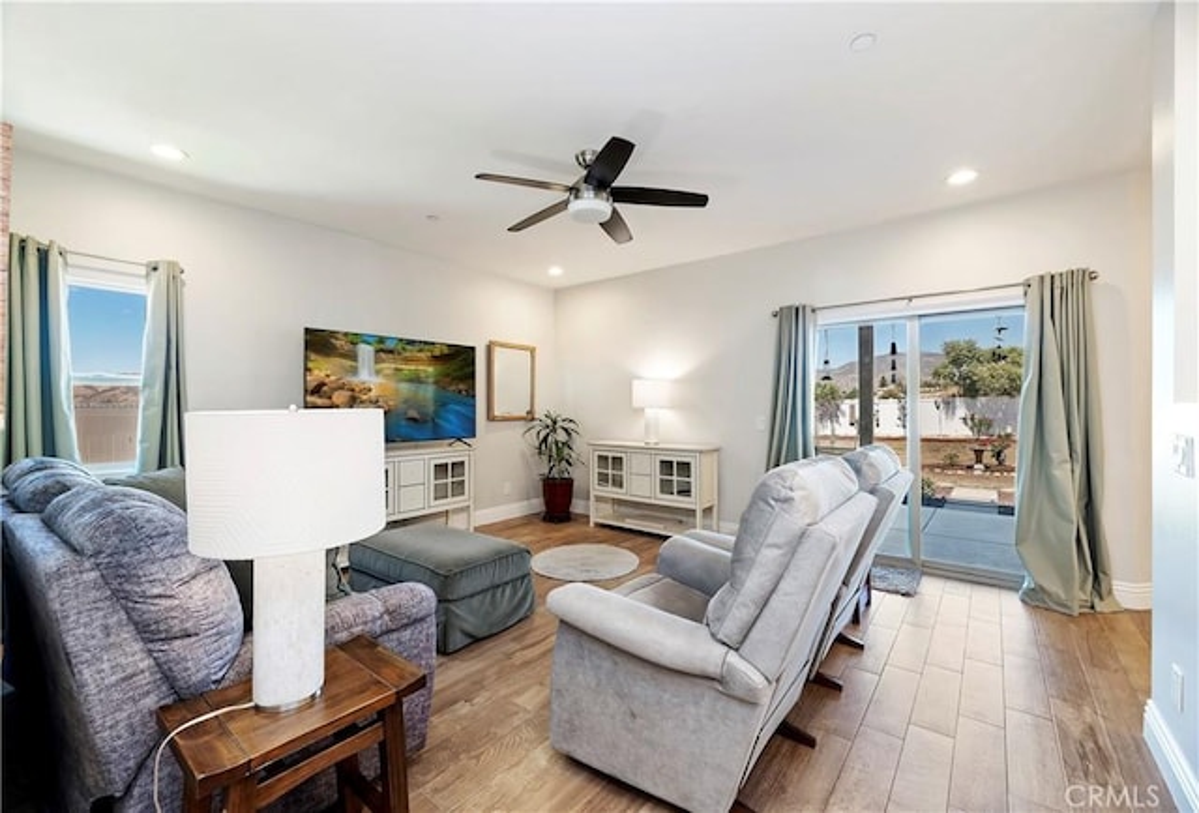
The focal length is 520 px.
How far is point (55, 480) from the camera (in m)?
1.856
